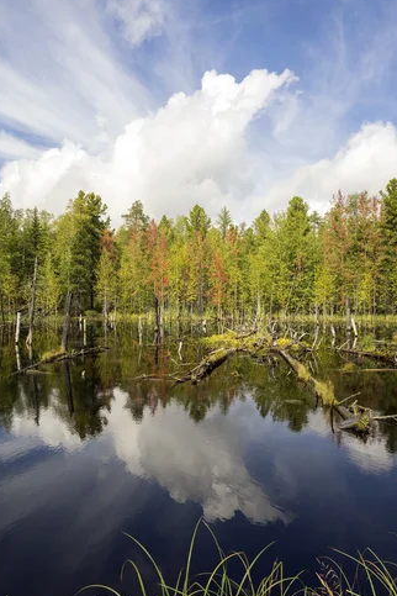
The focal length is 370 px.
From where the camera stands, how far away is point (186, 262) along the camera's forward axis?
62.2 meters

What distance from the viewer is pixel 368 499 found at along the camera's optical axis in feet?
35.1

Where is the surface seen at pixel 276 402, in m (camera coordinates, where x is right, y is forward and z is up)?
(4.16, 20.11, -5.61)

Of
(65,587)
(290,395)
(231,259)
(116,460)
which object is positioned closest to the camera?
(65,587)

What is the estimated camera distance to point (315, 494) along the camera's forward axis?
11.0 m

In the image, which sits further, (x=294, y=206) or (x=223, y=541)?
(x=294, y=206)

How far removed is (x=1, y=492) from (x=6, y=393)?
11.8 m

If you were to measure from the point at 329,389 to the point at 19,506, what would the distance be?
15223 millimetres

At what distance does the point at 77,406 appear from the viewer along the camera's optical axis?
19264mm

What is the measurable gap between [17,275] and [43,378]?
44.6m

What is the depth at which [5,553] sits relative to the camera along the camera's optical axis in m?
8.44

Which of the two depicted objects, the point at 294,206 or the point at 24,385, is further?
the point at 294,206

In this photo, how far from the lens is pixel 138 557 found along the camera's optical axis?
8.43 meters

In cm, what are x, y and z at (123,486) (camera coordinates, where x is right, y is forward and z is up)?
(-232, 1141, -585)

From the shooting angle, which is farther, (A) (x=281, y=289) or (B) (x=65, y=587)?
(A) (x=281, y=289)

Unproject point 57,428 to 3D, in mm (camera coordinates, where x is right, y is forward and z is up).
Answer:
(-6177, 15973, -5712)

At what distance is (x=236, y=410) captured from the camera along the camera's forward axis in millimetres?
18920

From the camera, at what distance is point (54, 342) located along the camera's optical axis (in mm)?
44846

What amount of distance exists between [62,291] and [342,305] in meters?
49.2

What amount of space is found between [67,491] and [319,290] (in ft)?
169

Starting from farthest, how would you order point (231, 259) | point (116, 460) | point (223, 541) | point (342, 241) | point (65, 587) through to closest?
1. point (231, 259)
2. point (342, 241)
3. point (116, 460)
4. point (223, 541)
5. point (65, 587)

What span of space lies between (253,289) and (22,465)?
2081 inches

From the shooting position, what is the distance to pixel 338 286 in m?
55.4
